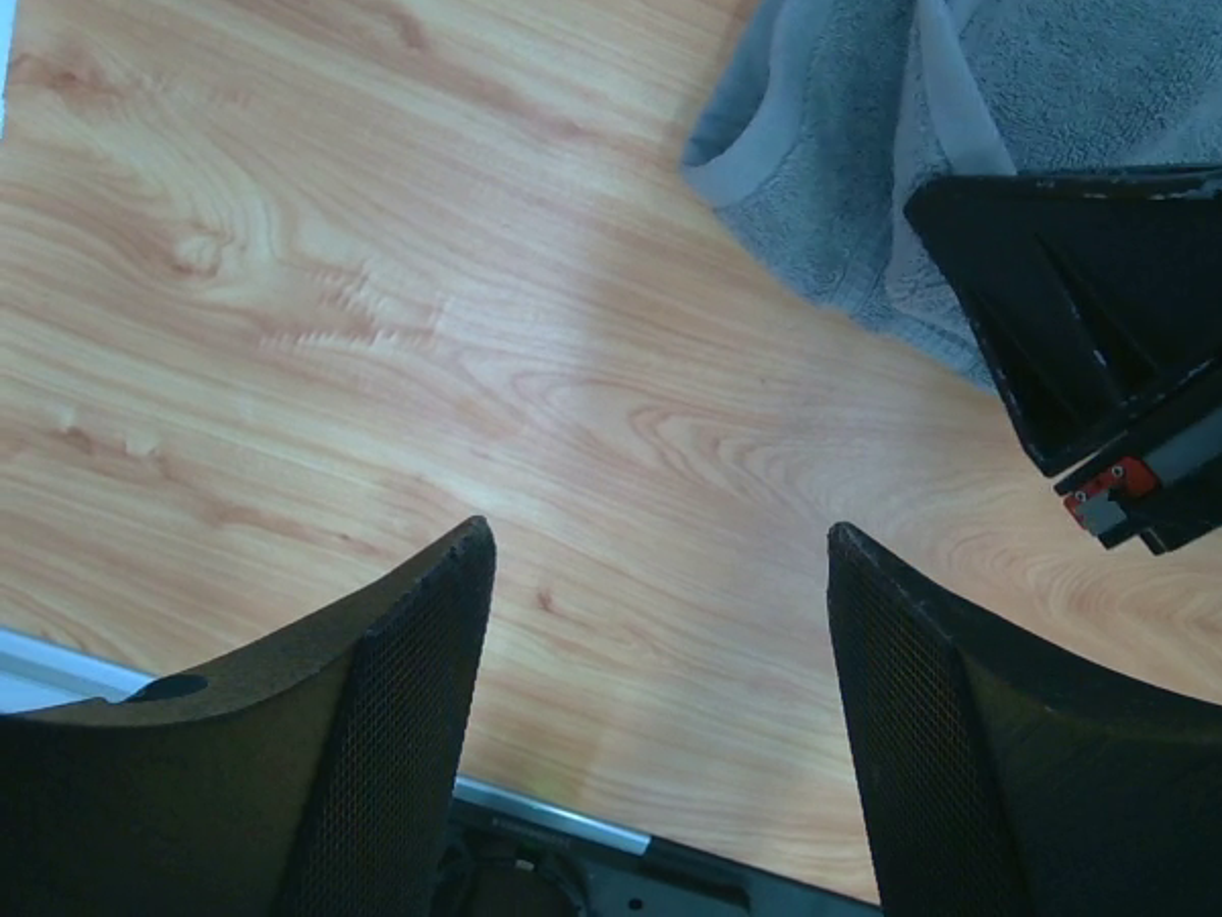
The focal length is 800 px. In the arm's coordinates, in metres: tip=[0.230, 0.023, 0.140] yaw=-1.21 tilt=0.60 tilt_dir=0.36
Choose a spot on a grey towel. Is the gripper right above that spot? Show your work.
Grey towel: at (870, 76)
Spot straight below the gripper: (663, 392)
Error right in the picture ≈ 0.062 m
Error up in the picture ≈ 0.100 m
Picture right, in the arm's axes = (cos(yaw), sin(yaw)) = (cos(-1.21), sin(-1.21)) = (0.353, -0.936)
Picture up, in the arm's axes = (-sin(yaw), cos(yaw)) = (0.936, 0.353)
Move = error right × picture right + error up × picture up = 0.062 × (0.353, -0.936) + 0.100 × (0.936, 0.353) = (0.115, -0.023) m
Goal = tip + move = (0.230, 0.023) + (0.115, -0.023) = (0.345, 0.000) m
Length of the move = √(0.115² + (-0.023)²) = 0.117 m
Lined up (within 0.02 m)? 0.117 ≥ 0.02, so no
